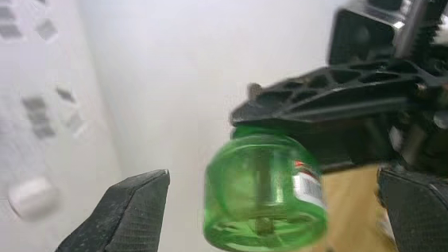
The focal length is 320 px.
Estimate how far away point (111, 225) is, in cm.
6.6
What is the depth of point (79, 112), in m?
0.158
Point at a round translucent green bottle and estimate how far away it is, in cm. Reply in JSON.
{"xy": [263, 197], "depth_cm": 9.5}
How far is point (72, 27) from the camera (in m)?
0.152
